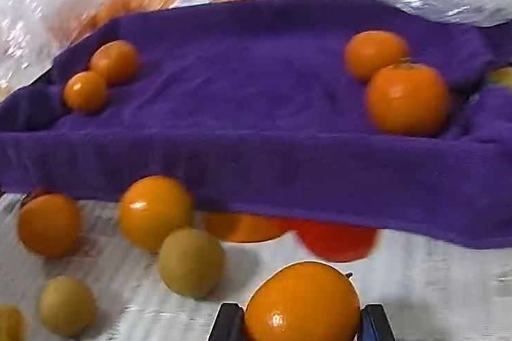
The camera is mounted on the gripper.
Query: If someone said the yellow-brown round fruit at <190, 256> is to the right of the glossy orange fruit at <302, 316> in this photo, would they be wrong?
Result: Yes.
Query: To move the small yellow fruit at <67, 303> farther from the frame's centre, would a right or left pan of the camera help?
Result: Right.
Query: Is the claim 'the yellow-brown round fruit at <190, 256> is nearer the camera than the glossy orange fruit at <302, 316>' false?
Result: Yes.
Query: In the camera's view, should the gripper head right or left to get from the small yellow fruit at <67, 303> to the yellow-brown round fruit at <190, 256>?
Result: Right.
